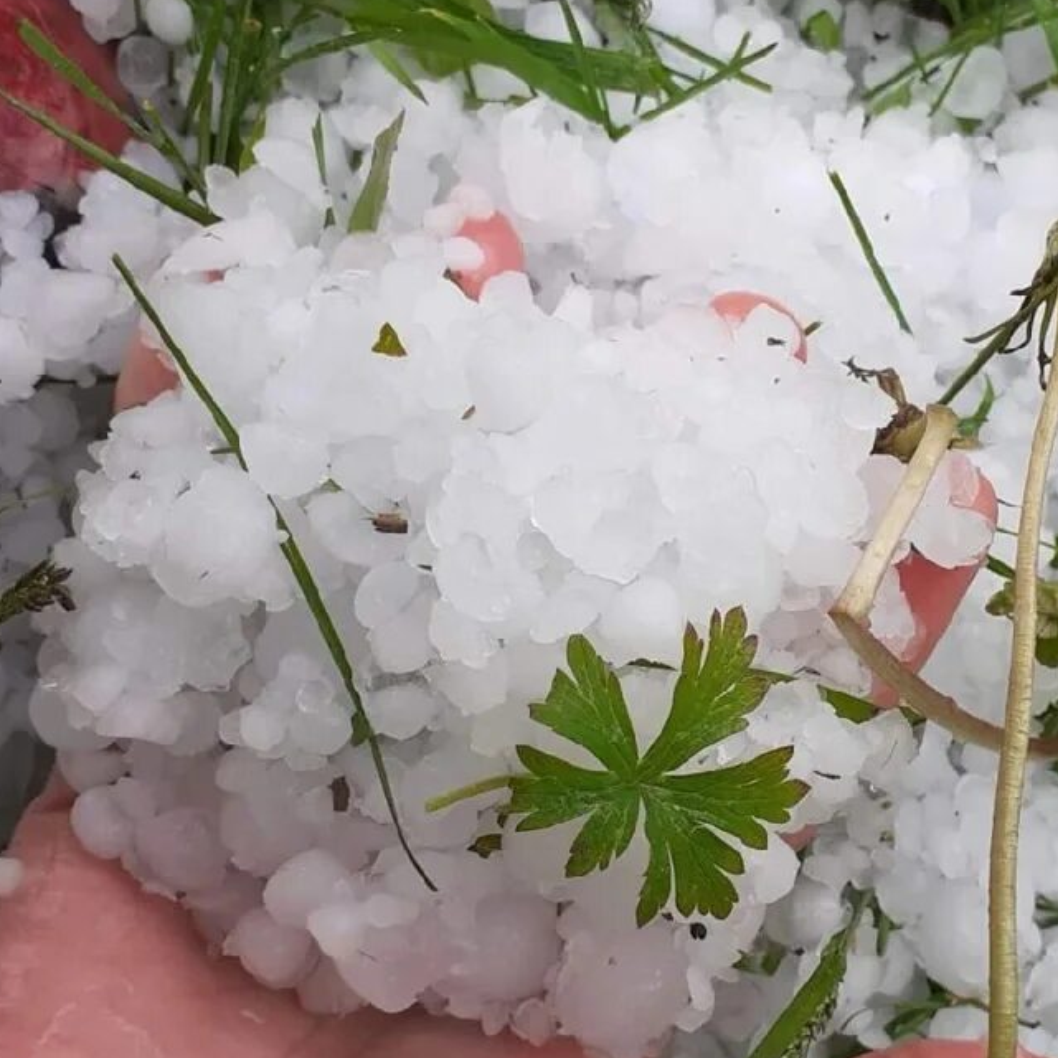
| depth of point (322, 434) | 13 inches |
| the blade of grass lying on hail seen at (296, 571) distance from viewpoint | 12 inches |
| farther object (point (761, 154) | point (509, 664)) | Point (761, 154) |
| Distance (the blade of grass lying on hail seen at (296, 571), point (761, 154)) | 5 inches |
| viewer distance to point (667, 456) | 12 inches |
| 3D dist point (667, 456) to point (322, 434) | 2 inches |
